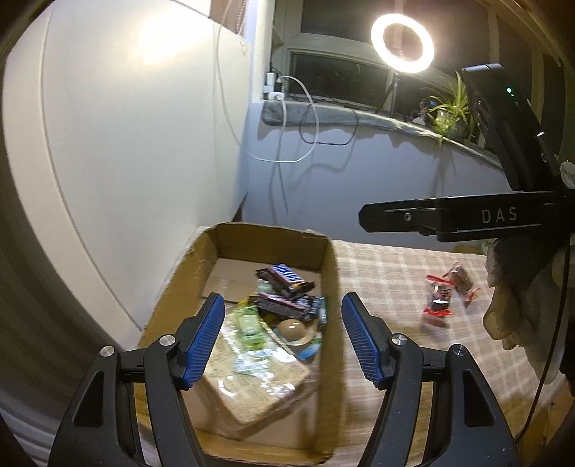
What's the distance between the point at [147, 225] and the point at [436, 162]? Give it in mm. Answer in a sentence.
The distance from the point at [147, 225] to the point at [436, 162] is 862 mm.
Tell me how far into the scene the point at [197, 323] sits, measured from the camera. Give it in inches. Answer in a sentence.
The point at [197, 323] sits 3.4 in from the camera.
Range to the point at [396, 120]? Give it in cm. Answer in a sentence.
From where the picture was taken, the point at [396, 120] is about 58.7 cm away.
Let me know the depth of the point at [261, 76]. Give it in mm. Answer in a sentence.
The range from the camera to the point at [261, 76] is 635 mm.
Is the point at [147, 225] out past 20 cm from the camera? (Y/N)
Y.
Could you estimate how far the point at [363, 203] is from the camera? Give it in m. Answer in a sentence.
The range from the camera to the point at [363, 203] is 0.772 m.
